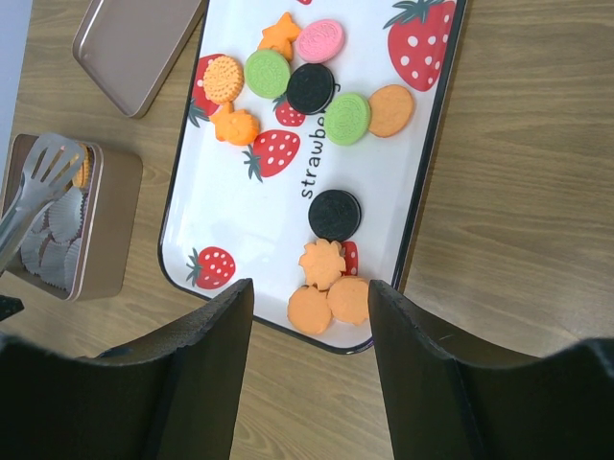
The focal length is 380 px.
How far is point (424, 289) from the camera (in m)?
0.30
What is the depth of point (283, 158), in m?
0.35
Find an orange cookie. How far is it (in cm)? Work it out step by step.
Pixel: (390, 103)
Edges: (391, 85), (392, 135)
Span in pixels = sqrt((392 - 391)^2 + (135 - 85)^2) = 50 px
Physical span: about 4.1 cm
Distance from the camera = focal length * physical span / span in pixels = 380 * 4.1 / 50 = 31.2 cm
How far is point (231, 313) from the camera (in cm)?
11.3
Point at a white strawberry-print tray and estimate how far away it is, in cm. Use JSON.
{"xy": [235, 225], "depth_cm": 38.0}
